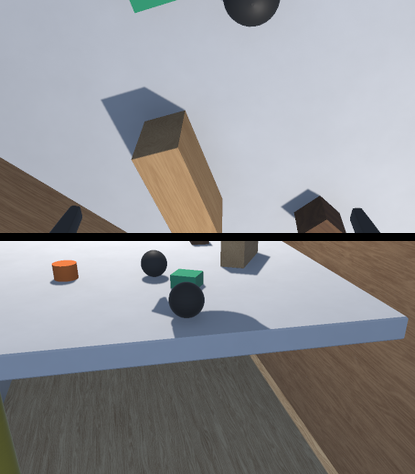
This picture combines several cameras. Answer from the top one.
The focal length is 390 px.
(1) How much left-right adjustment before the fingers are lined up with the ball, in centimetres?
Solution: Maybe 2.2 cm to the right.
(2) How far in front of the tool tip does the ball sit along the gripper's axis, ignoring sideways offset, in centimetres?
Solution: 15.6 cm along the approach axis.
